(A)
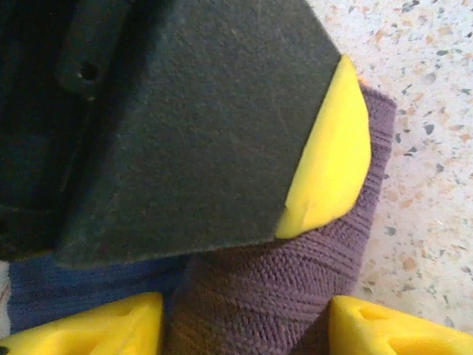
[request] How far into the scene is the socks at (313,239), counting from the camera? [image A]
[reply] 8 cm
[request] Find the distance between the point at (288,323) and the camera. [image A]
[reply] 8 cm
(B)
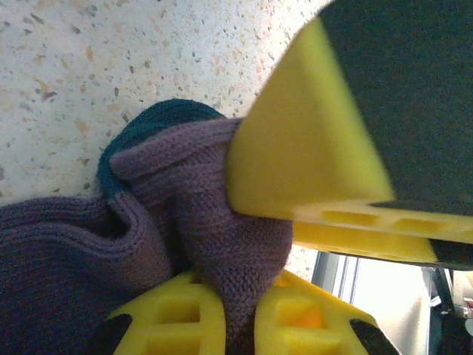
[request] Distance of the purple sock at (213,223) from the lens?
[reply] 7 cm
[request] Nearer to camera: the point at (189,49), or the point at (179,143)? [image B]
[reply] the point at (179,143)
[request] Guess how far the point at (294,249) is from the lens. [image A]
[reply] 8 cm
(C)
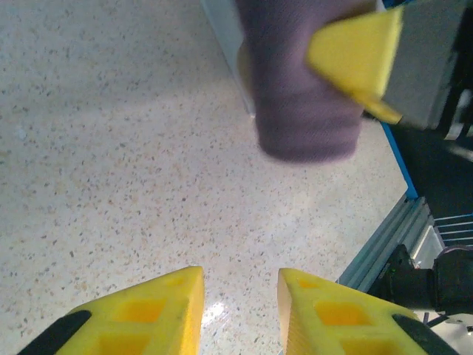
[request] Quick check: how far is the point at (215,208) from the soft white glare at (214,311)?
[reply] 10 cm
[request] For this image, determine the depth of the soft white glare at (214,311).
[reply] 27 cm
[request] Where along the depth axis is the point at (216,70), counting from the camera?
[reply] 35 cm
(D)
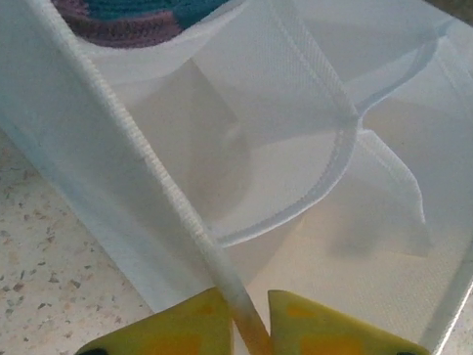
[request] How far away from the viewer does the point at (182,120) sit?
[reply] 20 cm
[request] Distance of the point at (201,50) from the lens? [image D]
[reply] 21 cm
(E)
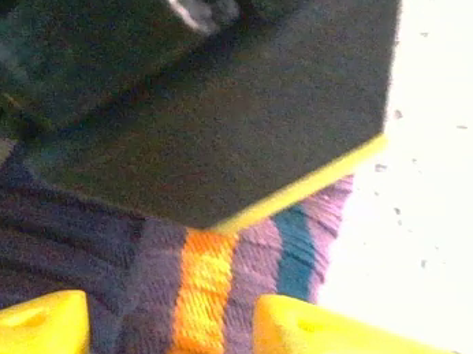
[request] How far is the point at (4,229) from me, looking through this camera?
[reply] 14 cm
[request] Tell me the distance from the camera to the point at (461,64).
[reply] 15 cm
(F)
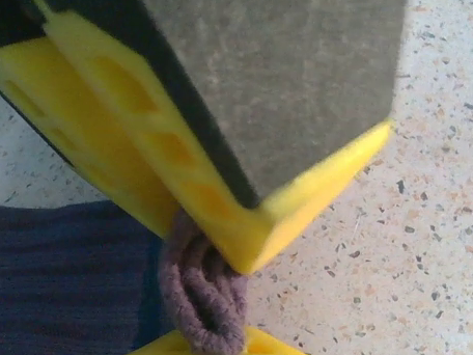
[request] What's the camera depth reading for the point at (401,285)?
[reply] 15 cm
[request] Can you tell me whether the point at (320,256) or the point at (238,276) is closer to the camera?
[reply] the point at (238,276)
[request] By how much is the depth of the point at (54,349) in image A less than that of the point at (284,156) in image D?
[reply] 15 cm
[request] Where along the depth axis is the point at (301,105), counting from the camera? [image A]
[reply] 6 cm
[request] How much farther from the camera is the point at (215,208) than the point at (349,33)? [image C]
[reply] 17 cm
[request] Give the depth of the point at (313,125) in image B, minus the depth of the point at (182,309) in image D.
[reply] -3 cm
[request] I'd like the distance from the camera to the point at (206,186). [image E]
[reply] 9 cm
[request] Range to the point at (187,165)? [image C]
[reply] 29 cm
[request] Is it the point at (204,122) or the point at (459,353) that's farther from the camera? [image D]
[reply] the point at (459,353)
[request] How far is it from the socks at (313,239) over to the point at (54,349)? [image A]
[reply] 6 cm
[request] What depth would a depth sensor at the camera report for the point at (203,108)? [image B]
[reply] 10 cm
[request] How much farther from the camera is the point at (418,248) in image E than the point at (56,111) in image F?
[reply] 6 cm
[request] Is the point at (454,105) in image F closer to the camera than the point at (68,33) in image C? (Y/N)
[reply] Y
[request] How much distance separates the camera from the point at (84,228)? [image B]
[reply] 8 cm
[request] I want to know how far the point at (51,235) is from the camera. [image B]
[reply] 7 cm
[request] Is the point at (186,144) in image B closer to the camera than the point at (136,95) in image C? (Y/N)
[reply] Y
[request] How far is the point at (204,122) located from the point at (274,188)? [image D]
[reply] 5 cm
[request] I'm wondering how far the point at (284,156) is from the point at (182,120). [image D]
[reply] 6 cm
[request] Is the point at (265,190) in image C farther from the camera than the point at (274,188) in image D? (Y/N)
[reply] Y
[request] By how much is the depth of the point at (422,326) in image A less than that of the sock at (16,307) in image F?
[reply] 8 cm
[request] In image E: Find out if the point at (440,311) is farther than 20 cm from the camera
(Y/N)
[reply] N
